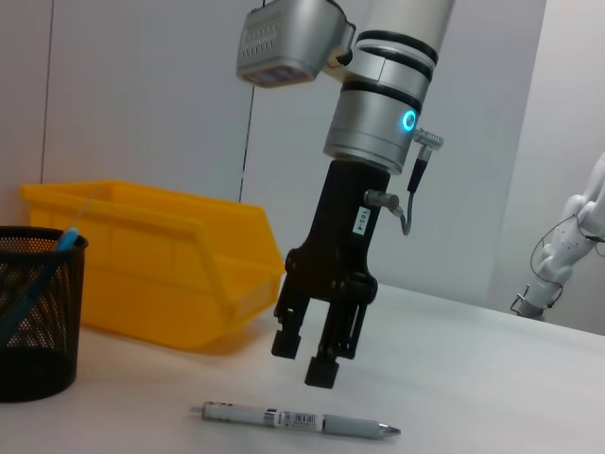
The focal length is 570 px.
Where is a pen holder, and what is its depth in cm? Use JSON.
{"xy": [33, 313], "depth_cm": 38.5}
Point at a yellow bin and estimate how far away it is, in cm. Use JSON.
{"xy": [162, 256], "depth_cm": 49.4}
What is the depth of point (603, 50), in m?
2.264
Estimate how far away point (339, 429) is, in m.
0.405
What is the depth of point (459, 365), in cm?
57.6
